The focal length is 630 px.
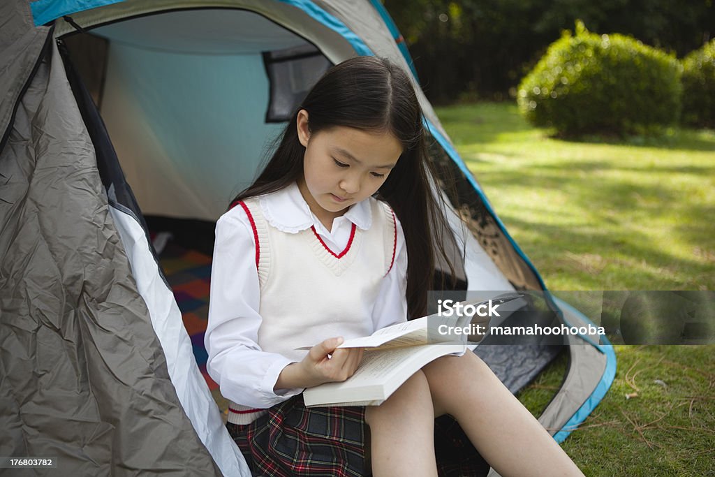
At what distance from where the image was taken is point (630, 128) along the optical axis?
252 inches

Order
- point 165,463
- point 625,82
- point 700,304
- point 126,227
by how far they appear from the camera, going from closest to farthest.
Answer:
point 165,463 → point 126,227 → point 700,304 → point 625,82

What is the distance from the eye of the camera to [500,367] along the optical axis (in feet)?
6.55

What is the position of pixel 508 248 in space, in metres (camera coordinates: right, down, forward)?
(0.51, 0.03, 2.11)

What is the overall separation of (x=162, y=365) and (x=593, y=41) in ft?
20.6

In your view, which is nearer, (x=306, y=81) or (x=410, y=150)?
(x=410, y=150)

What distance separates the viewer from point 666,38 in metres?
11.0

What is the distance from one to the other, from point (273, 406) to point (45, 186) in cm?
67

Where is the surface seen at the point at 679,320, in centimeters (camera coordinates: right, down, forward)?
(118, 30, 229)

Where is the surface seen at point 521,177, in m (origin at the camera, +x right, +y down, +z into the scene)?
(1.25, -0.46, 4.75)

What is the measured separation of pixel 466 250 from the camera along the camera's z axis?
2027 millimetres

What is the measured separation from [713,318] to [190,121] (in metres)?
2.36

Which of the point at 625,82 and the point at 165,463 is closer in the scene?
the point at 165,463

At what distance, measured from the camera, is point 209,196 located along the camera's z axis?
302 cm

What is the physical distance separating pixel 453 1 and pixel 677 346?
9.95 metres

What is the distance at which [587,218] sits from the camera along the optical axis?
3682mm

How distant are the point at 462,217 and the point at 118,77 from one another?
1867 mm

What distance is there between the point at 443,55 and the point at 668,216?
307 inches

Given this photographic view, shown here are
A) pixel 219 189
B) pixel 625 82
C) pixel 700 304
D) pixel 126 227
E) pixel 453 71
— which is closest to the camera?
pixel 126 227

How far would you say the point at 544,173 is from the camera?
4867 mm

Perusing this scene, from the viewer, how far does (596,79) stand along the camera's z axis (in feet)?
20.4

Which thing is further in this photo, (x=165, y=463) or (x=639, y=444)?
(x=639, y=444)

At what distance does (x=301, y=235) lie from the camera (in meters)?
1.38
